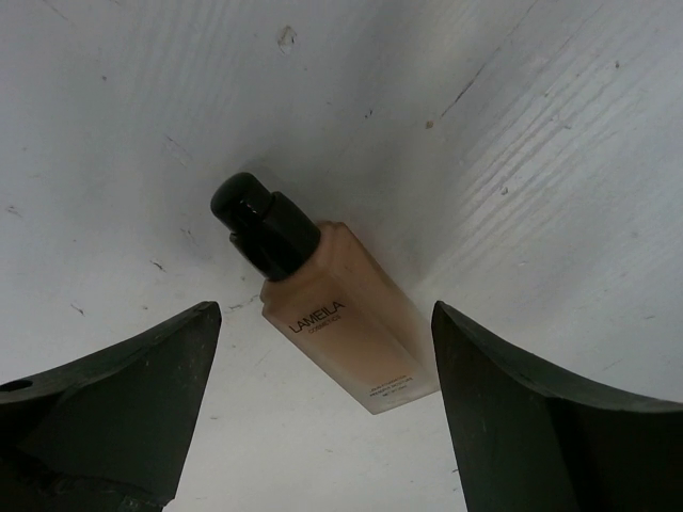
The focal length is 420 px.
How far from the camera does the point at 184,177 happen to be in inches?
5.66

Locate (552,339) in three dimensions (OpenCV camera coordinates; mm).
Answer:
(89, 33, 175)

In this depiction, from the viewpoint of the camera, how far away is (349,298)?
131 mm

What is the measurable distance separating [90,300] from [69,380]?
0.122m

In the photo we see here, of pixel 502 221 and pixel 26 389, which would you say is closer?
pixel 26 389

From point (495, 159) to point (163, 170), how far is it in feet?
0.361

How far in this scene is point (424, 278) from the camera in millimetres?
161

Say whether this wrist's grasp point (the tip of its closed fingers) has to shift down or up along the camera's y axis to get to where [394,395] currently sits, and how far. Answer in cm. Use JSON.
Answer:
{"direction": "down", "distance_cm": 3.2}

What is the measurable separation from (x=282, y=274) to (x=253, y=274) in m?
0.039

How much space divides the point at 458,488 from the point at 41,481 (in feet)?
0.810

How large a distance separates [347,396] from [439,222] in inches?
4.19

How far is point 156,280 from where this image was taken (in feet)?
0.566

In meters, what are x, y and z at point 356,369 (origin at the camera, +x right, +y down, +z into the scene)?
(0.005, 0.037, 0.146)

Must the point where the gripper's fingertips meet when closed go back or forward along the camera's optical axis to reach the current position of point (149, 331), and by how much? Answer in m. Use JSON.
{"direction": "back", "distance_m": 0.040}

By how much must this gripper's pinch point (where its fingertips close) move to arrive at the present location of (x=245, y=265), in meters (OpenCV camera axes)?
(-0.031, -0.015, 0.015)

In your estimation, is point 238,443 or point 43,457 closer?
point 43,457

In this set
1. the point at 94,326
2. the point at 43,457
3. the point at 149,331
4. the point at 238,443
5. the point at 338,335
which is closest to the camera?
the point at 43,457

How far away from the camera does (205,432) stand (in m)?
0.238

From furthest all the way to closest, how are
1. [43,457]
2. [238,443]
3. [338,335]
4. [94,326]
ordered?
[238,443] > [94,326] > [338,335] > [43,457]

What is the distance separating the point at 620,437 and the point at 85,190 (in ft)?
0.550

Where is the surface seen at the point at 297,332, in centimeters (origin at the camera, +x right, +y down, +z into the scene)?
(-1.5, 2.3, 13.8)

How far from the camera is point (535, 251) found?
15.0cm

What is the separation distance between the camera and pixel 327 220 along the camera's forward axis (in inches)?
5.86

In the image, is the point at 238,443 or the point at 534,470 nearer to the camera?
the point at 534,470

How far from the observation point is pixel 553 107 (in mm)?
120

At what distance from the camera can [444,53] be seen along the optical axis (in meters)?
0.115

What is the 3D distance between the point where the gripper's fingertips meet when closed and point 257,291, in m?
0.036
